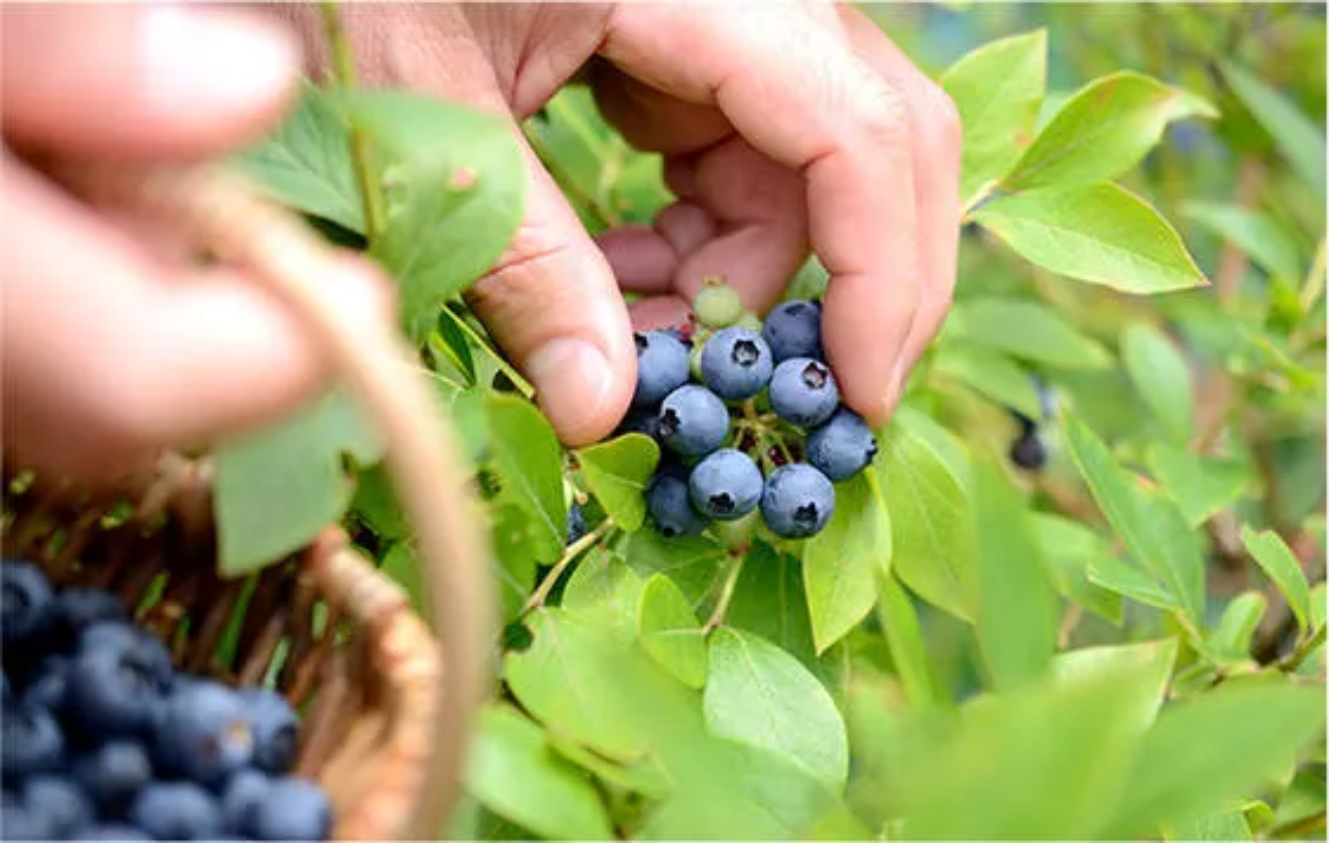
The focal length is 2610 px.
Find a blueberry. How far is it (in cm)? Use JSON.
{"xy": [114, 692], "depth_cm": 35.2}
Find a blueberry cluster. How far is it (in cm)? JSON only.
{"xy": [747, 425], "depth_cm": 44.5}
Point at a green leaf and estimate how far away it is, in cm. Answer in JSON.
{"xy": [1095, 237], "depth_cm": 47.7}
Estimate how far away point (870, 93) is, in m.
0.468
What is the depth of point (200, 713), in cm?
35.3
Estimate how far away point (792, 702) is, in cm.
40.7
